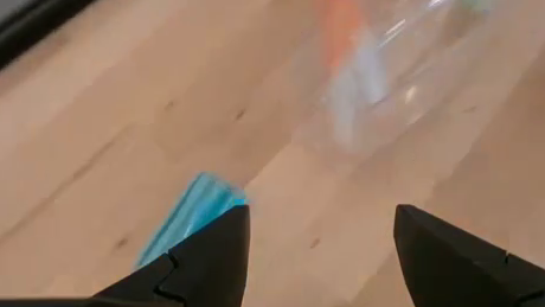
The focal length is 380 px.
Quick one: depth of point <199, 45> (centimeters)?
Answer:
29.3 centimeters
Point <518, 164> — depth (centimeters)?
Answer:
23.8 centimeters
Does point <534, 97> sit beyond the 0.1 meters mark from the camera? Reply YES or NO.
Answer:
YES
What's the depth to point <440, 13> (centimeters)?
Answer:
29.0 centimeters
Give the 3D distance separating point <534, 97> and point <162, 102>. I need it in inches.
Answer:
10.2 inches
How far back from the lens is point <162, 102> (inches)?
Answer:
10.8 inches
